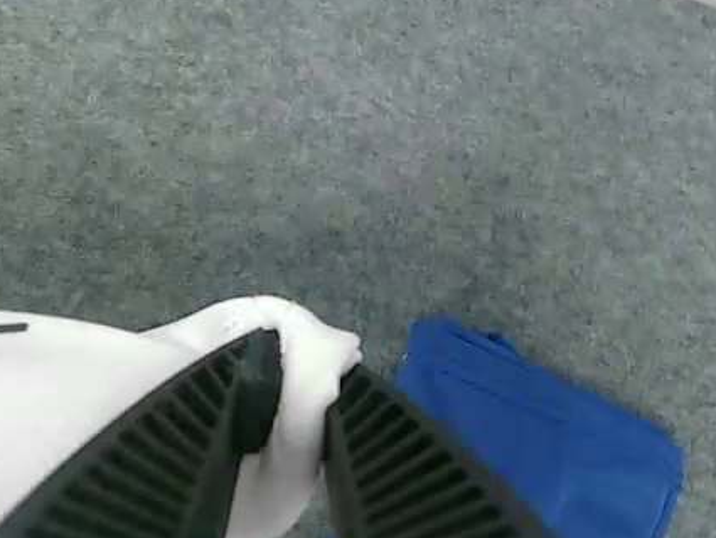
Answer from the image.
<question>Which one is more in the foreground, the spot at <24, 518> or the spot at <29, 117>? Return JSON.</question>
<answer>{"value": "spot at <24, 518>"}</answer>
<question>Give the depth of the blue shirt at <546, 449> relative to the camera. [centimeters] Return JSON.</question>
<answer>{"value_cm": 34.7}</answer>
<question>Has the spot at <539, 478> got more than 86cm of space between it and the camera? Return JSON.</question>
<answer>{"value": false}</answer>
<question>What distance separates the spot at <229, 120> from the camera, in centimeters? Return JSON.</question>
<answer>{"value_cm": 37.2}</answer>
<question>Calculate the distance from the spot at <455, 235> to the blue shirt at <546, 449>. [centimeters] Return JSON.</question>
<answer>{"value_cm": 11.2}</answer>
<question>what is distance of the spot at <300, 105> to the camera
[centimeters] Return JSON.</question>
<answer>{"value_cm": 38.3}</answer>
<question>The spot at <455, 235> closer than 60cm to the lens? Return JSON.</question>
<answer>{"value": true}</answer>
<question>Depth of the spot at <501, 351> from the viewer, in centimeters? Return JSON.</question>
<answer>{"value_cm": 34.8}</answer>
